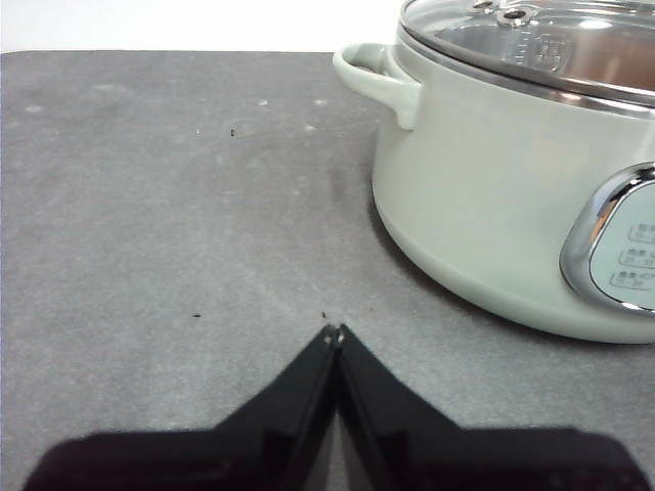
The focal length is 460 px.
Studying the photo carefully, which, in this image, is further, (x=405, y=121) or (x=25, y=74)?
(x=25, y=74)

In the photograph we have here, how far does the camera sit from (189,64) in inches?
24.53

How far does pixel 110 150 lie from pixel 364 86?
28.7cm

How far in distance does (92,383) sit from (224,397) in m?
0.067

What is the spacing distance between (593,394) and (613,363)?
0.028 m

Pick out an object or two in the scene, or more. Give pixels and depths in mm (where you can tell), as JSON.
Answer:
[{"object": "pot", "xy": [491, 204], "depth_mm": 219}, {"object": "lid", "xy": [532, 46]}]

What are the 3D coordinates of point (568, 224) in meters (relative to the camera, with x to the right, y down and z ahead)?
(0.100, -0.009, 0.201)

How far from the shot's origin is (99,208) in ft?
1.152

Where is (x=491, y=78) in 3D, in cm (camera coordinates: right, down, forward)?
(6.6, -7.1, 19.8)

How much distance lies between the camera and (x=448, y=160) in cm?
22.8

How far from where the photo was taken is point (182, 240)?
0.324 m

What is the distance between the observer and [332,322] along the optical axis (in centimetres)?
26.9

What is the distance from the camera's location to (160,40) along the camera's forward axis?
671mm

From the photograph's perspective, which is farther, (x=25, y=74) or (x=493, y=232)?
(x=25, y=74)

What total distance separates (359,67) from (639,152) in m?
0.160

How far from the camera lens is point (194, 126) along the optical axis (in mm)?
472

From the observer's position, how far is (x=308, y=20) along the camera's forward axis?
2.227ft
